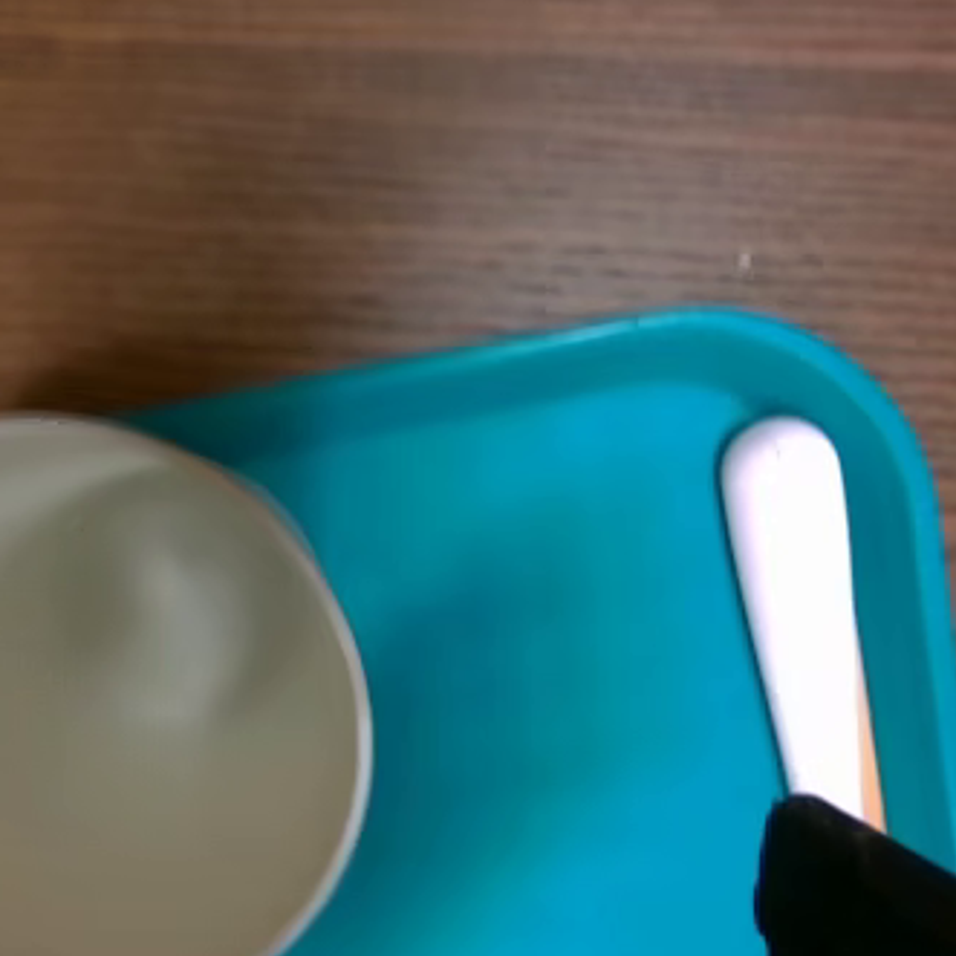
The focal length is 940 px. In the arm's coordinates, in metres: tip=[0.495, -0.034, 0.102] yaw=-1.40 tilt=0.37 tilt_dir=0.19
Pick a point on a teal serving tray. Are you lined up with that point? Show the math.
Teal serving tray: pixel (492, 480)
Where the gripper would land: (357, 774)
Gap right in the image ≈ 0.026 m
Gap up in the image ≈ 0.029 m
Image right, in the arm's axes = (cos(yaw), sin(yaw)) = (cos(-1.40), sin(-1.40)) = (0.170, -0.985)
Image up, in the arm's axes = (-sin(yaw), cos(yaw)) = (0.985, 0.170)
Move = gap right × image right + gap up × image up = 0.026 × (0.170, -0.985) + 0.029 × (0.985, 0.170) = (0.033, -0.021) m
New position = tip + move = (0.495, -0.034) + (0.033, -0.021) = (0.528, -0.055) m
Distance to move = √(0.033² + (-0.021)²) = 0.039 m
Lined up (within 0.02 m)? 0.039 ≥ 0.02, so no
